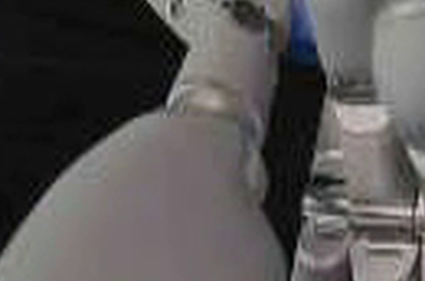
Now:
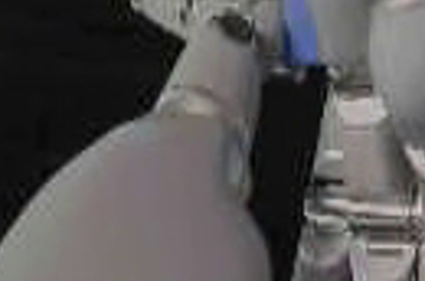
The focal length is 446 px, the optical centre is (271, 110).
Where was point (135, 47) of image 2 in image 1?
[137, 47]
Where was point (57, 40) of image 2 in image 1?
[63, 42]
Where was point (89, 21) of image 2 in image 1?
[95, 22]
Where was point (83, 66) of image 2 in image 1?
[89, 68]
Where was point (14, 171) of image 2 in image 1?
[20, 171]
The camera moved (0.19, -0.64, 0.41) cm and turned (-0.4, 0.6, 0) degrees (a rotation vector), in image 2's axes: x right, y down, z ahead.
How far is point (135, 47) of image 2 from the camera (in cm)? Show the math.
Match in image 1: (137, 47)
Lens distortion: too large to triangulate
Depth ~ 145.8 cm
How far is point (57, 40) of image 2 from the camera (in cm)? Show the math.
Match in image 1: (63, 42)
Lens distortion: too large to triangulate
Depth ~ 148.5 cm
